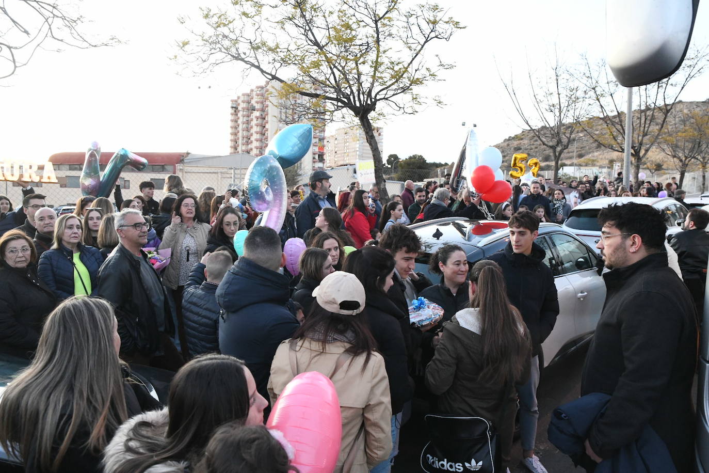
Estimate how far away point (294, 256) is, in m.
4.922
